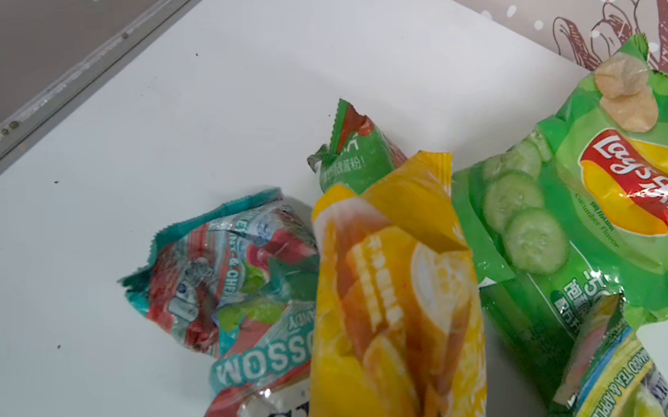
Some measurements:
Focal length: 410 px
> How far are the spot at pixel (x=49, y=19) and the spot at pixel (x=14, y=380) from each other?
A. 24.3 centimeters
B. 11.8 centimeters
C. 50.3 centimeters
A
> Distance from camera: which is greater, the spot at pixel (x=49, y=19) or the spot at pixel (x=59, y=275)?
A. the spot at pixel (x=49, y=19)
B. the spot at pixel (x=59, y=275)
A
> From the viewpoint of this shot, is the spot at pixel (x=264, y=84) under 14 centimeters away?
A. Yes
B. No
B
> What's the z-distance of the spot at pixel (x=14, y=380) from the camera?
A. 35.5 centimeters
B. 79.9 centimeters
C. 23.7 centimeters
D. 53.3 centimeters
C
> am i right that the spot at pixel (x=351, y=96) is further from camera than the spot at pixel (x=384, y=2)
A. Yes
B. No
B
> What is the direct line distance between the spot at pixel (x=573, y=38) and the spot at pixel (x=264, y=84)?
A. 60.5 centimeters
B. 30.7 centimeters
B
